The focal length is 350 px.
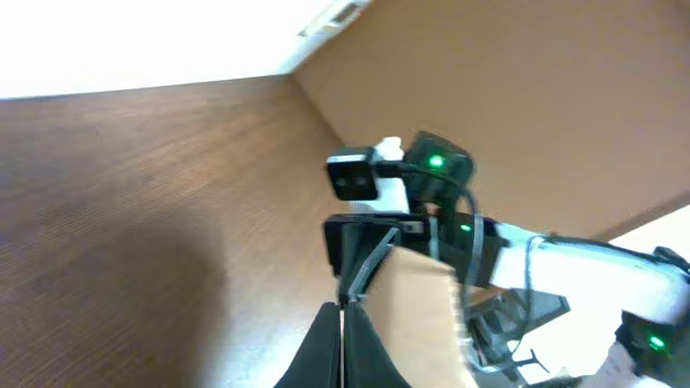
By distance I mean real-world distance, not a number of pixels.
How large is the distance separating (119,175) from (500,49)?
75.3 cm

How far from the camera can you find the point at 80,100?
14.22 inches

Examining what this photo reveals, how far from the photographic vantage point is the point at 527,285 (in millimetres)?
361

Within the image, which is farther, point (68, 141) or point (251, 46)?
point (251, 46)

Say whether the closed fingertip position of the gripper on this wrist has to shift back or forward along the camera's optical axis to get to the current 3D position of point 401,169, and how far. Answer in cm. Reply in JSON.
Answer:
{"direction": "forward", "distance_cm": 20.4}

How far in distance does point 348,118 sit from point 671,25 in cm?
66.7

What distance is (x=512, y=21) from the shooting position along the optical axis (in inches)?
28.83

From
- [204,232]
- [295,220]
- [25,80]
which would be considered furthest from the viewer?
[295,220]

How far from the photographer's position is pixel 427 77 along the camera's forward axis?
2.669 feet

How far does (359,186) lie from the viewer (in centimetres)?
30.2

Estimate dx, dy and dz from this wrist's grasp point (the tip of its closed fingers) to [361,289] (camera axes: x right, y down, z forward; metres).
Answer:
(0.013, 0.037, 0.168)

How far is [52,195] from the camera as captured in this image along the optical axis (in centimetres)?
28.9

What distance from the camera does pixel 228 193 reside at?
468mm

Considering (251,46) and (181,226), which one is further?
(251,46)

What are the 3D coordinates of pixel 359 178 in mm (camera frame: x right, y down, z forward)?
(11, -14, 296)

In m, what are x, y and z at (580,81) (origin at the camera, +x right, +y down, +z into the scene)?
(0.489, -0.237, 0.723)

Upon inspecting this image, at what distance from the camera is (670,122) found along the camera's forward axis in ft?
2.282

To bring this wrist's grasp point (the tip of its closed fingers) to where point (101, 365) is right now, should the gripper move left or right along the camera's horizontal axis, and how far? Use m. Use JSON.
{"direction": "left", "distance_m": 0.178}

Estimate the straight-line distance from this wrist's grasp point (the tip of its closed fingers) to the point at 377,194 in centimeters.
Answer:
21.2

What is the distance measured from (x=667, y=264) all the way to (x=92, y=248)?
1.792 feet

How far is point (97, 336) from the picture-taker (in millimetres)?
261

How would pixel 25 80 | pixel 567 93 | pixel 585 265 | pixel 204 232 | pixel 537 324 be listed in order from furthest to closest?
1. pixel 537 324
2. pixel 567 93
3. pixel 204 232
4. pixel 585 265
5. pixel 25 80

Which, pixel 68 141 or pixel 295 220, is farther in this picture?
pixel 295 220

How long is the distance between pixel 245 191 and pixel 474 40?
0.603m

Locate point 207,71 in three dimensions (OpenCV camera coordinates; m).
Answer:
(-0.216, -0.192, 0.543)

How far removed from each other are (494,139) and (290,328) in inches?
24.68

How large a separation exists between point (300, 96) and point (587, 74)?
2.078ft
